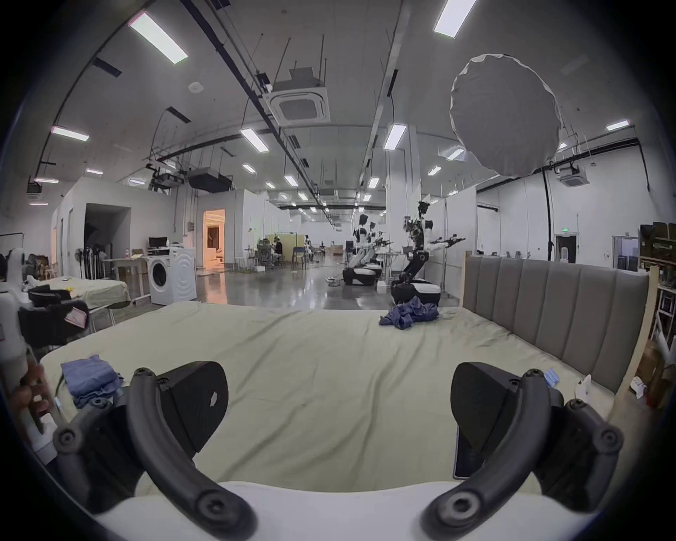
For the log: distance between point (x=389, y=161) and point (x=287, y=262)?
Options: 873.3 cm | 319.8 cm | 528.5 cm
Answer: 528.5 cm
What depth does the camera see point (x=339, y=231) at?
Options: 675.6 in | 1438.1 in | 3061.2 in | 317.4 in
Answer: 317.4 in
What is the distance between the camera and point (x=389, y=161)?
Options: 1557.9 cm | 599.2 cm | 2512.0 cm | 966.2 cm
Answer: 599.2 cm
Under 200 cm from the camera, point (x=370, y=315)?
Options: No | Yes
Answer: Yes
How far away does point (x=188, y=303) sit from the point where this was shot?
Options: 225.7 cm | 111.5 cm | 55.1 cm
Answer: 111.5 cm
